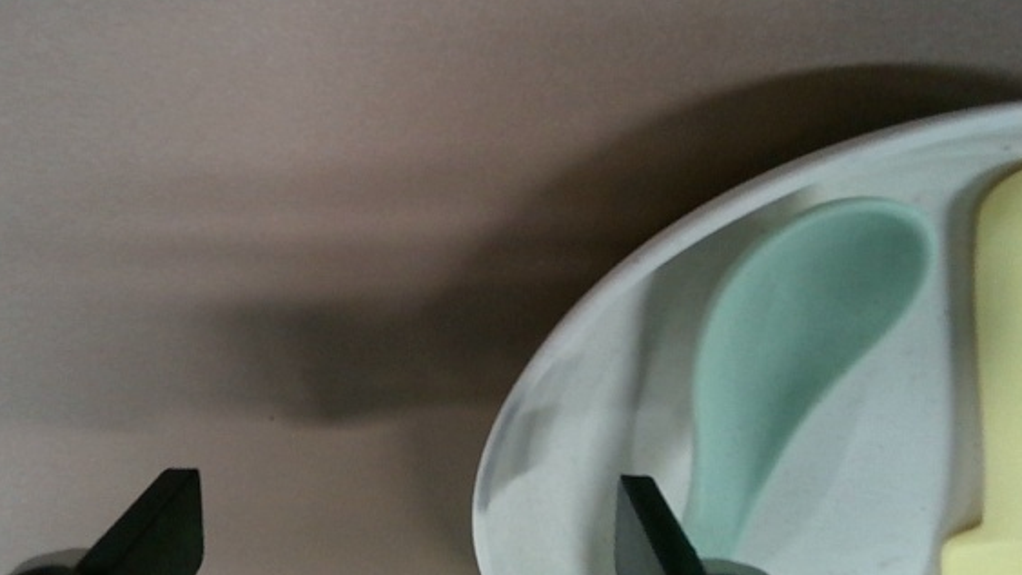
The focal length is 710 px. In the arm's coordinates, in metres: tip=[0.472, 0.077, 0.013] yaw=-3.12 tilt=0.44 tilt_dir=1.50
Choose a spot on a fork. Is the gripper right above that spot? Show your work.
Fork: at (986, 557)
Spot straight below the gripper: (416, 453)
Gap right in the image ≈ 0.152 m
Gap up in the image ≈ -0.033 m
Image right, in the arm's axes = (cos(yaw), sin(yaw)) = (cos(-3.12), sin(-3.12)) = (-1.000, -0.022)
Image up, in the arm's axes = (-sin(yaw), cos(yaw)) = (0.022, -1.000)
Move = gap right × image right + gap up × image up = 0.152 × (-1.000, -0.022) + (-0.033) × (0.022, -1.000) = (-0.153, 0.030) m
New position = tip + move = (0.472, 0.077) + (-0.153, 0.030) = (0.319, 0.107) m
Length of the move = √((-0.153)² + 0.030²) = 0.156 m
Lined up (within 0.02 m)? 0.156 ≥ 0.02, so no
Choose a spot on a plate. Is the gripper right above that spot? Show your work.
Plate: at (874, 481)
Spot straight below the gripper: (416, 453)
Gap right in the image ≈ 0.118 m
Gap up in the image ≈ -0.009 m
Image right, in the arm's axes = (cos(yaw), sin(yaw)) = (cos(-3.12), sin(-3.12)) = (-1.000, -0.022)
Image up, in the arm's axes = (-sin(yaw), cos(yaw)) = (0.022, -1.000)
Move = gap right × image right + gap up × image up = 0.118 × (-1.000, -0.022) + (-0.009) × (0.022, -1.000) = (-0.118, 0.006) m
New position = tip + move = (0.472, 0.077) + (-0.118, 0.006) = (0.354, 0.083) m
Length of the move = √((-0.118)² + 0.006²) = 0.118 m
Lined up (within 0.02 m)? 0.118 ≥ 0.02, so no
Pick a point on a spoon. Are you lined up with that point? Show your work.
Spoon: at (805, 303)
Spot straight below the gripper: (416, 453)
Gap right in the image ≈ 0.081 m
Gap up in the image ≈ 0.055 m
Image right, in the arm's axes = (cos(yaw), sin(yaw)) = (cos(-3.12), sin(-3.12)) = (-1.000, -0.022)
Image up, in the arm's axes = (-sin(yaw), cos(yaw)) = (0.022, -1.000)
Move = gap right × image right + gap up × image up = 0.081 × (-1.000, -0.022) + 0.055 × (0.022, -1.000) = (-0.080, -0.057) m
New position = tip + move = (0.472, 0.077) + (-0.080, -0.057) = (0.392, 0.020) m
Length of the move = √((-0.080)² + (-0.057)²) = 0.098 m
Lined up (within 0.02 m)? 0.098 ≥ 0.02, so no
